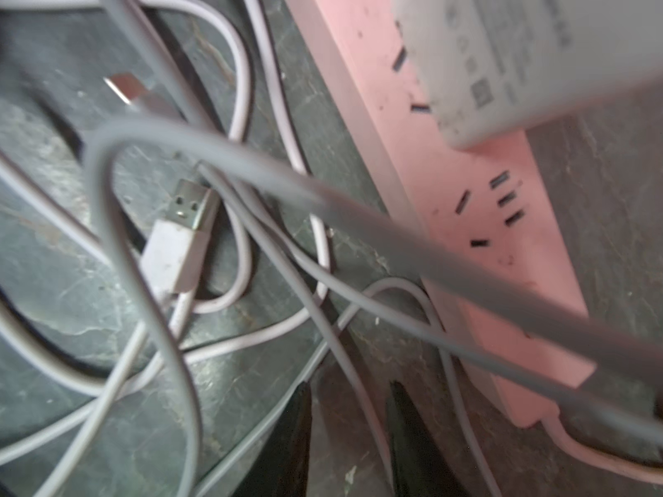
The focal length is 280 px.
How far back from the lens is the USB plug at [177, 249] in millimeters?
86 mm from the camera.
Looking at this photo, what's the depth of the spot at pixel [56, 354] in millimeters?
About 93 mm.
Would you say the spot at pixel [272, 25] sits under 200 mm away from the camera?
Yes.
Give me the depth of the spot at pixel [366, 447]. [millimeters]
That's 117 mm.
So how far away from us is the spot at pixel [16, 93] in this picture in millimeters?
It's roughly 84 mm from the lens.
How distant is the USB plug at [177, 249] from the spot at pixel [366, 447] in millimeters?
About 103 mm.
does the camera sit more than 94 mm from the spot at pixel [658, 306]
Yes.
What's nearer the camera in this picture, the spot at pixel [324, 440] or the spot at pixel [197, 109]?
That would be the spot at pixel [197, 109].
